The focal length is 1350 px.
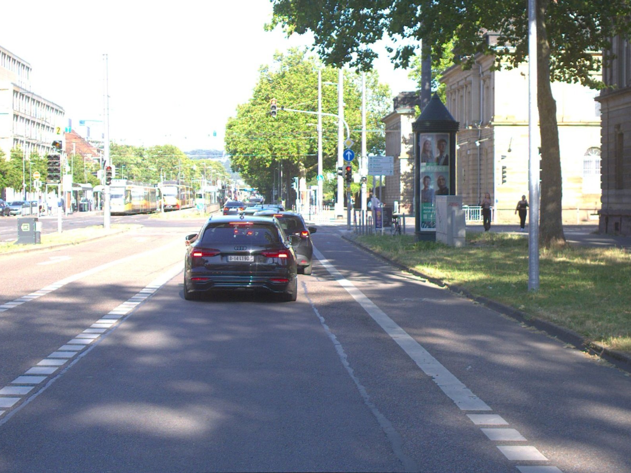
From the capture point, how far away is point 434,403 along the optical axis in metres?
11.1

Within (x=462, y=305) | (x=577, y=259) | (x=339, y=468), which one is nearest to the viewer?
(x=339, y=468)

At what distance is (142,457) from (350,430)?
174 cm

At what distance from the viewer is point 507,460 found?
8.56m

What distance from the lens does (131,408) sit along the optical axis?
10.5 m

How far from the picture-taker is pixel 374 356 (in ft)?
47.5

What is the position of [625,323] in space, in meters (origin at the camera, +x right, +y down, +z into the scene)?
(3.78, 1.06, 16.55)

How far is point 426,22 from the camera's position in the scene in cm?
3559

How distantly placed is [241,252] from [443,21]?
1572 cm

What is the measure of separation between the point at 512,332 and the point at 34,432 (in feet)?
31.1

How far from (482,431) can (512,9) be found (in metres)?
31.8

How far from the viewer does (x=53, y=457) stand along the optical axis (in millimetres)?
8369

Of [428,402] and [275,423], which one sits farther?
[428,402]

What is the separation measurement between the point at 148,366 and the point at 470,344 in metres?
4.35

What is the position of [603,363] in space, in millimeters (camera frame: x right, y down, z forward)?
(3015, 1324, 14182)

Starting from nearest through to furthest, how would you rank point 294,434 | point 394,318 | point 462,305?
point 294,434
point 394,318
point 462,305

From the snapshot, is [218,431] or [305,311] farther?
[305,311]

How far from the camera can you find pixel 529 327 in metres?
18.3

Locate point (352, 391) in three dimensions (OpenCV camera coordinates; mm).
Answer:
(317, 1333, 11680)

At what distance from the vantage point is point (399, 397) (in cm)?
1140

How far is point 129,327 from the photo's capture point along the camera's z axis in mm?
17409

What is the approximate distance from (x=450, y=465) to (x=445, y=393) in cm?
328
